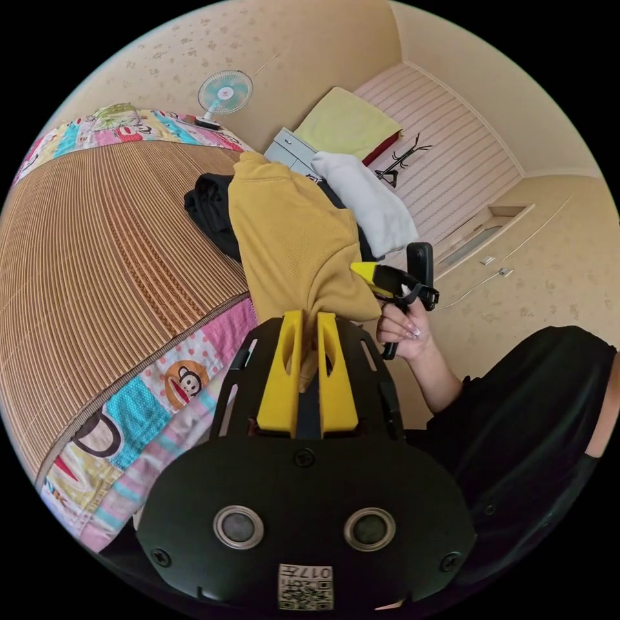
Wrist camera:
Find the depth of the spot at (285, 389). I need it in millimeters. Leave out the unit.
73
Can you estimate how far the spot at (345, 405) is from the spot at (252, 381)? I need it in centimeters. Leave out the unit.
4.1
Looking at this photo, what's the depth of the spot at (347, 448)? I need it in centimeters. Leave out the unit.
4.8
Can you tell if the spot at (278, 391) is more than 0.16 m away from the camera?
No
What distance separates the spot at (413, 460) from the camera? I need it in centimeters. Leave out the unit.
4.3
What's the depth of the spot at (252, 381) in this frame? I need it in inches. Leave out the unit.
3.0
